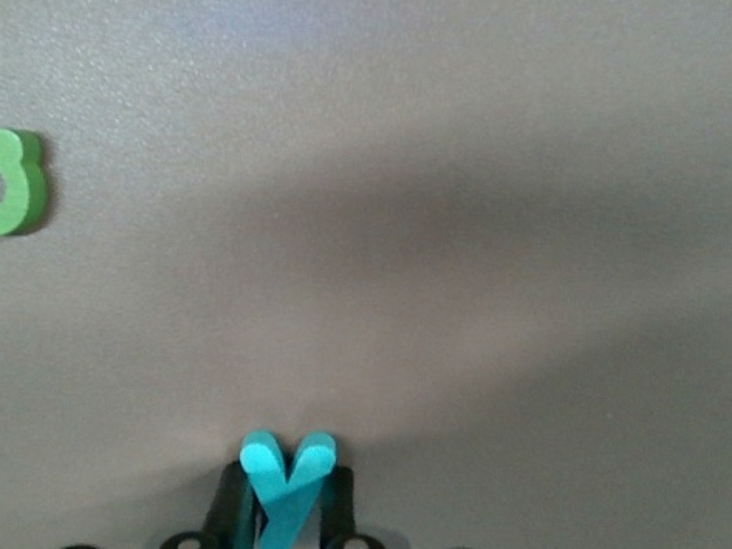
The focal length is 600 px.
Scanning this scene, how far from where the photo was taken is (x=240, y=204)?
14.0cm

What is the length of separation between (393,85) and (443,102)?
1.2 centimetres

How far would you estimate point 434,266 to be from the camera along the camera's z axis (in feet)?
0.475

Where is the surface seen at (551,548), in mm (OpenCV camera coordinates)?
(50, 74, 163)

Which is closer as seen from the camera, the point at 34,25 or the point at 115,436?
the point at 34,25

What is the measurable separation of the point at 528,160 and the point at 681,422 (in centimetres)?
7.9

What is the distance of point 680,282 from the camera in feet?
0.487

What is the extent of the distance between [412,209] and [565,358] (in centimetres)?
5.4

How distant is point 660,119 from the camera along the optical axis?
5.51 inches

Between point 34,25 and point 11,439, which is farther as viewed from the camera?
point 11,439

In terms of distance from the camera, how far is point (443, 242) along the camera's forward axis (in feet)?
0.472

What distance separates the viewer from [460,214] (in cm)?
14.3

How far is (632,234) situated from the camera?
0.145 meters

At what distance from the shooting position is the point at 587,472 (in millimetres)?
158

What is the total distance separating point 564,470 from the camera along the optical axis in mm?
158

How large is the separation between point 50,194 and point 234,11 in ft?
0.198

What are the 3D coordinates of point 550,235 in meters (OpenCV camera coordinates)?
(0.043, -0.009, 0.145)

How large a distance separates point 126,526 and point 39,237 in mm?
81

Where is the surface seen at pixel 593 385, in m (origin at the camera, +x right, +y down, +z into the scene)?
(0.057, 0.028, 0.153)

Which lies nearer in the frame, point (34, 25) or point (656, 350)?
point (34, 25)

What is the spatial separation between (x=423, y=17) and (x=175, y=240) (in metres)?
0.076
